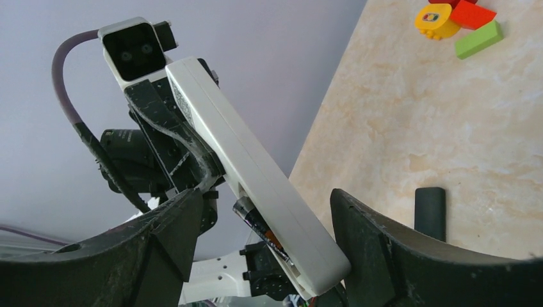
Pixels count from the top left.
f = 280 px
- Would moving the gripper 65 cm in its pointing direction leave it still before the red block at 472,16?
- no
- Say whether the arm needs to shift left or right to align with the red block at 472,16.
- right
